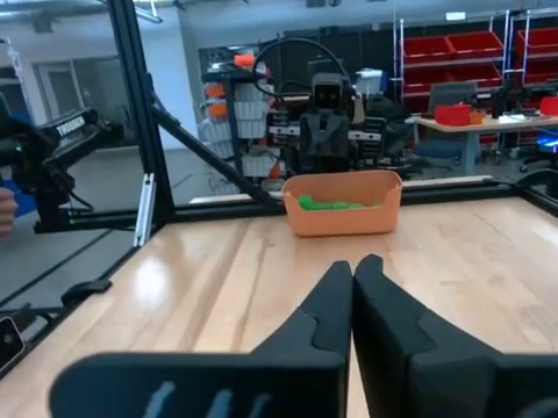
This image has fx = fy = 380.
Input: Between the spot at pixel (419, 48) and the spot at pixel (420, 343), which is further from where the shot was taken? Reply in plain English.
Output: The spot at pixel (419, 48) is farther.
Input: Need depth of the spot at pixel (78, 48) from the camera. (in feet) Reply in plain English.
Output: I'd say 12.5 feet.
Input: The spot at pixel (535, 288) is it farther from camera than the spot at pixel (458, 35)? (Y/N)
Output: N
